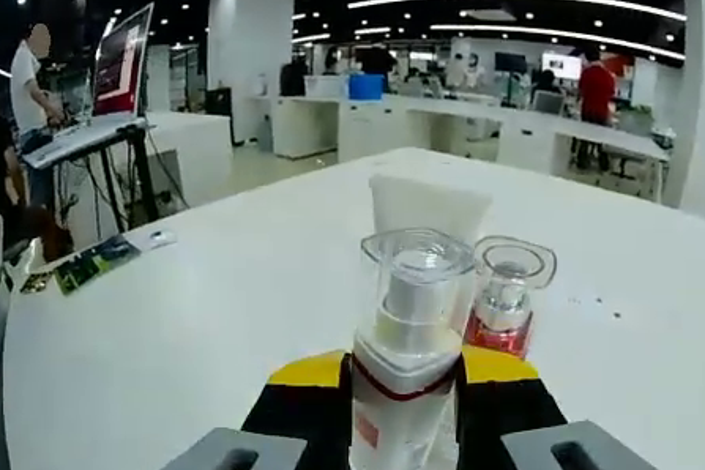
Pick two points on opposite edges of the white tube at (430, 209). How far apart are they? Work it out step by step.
Physical size ≈ 5.5 cm
Opposite edges: (372, 202), (483, 217)
Size in pixels = √((483 - 372)² + (217 - 202)²) = 112 px
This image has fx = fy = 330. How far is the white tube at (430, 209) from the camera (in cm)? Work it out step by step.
Depth = focal length × physical size / size in pixels = 330 × 5.5 / 112 = 16.2 cm
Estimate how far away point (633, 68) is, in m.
4.737
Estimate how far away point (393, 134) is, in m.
2.830
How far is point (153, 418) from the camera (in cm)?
17.5
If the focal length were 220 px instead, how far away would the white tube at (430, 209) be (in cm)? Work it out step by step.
Depth = focal length × physical size / size in pixels = 220 × 5.5 / 112 = 10.8 cm
